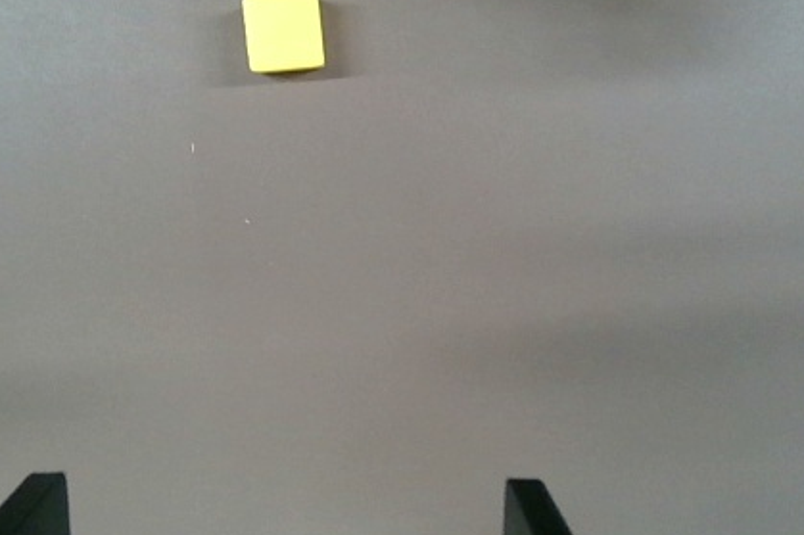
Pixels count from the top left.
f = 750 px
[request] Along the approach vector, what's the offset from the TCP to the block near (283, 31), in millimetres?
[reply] 346
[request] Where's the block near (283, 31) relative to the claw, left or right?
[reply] left
